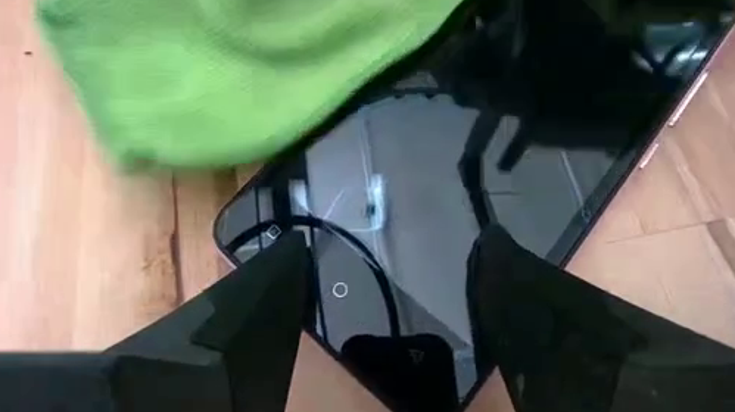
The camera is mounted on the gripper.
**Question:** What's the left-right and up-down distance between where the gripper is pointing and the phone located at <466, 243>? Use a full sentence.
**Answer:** The in-plane displacement between the gripper axis and the phone located at <466, 243> amounts to 0.016 metres right and 0.004 metres up.

